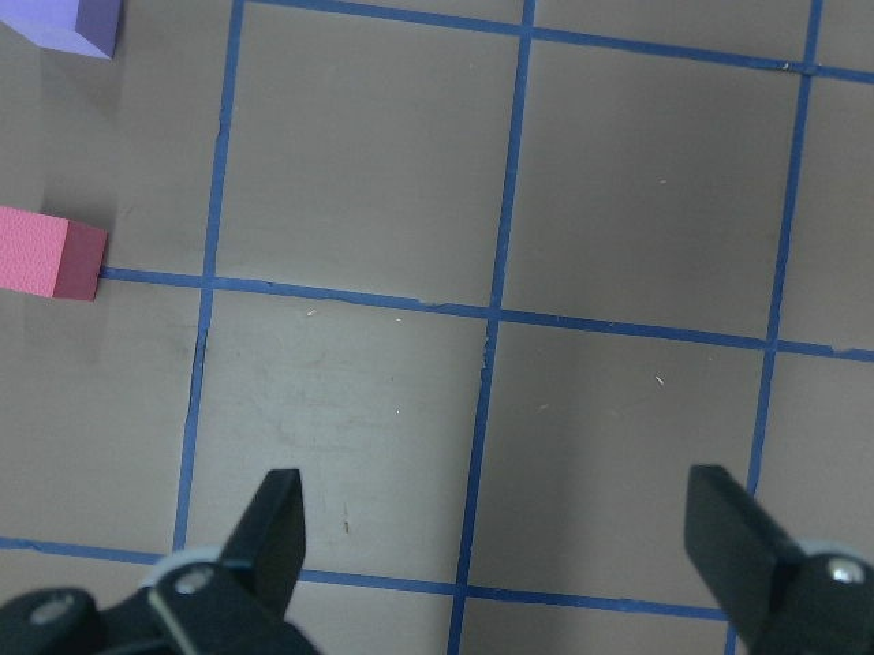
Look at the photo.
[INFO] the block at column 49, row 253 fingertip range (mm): 441
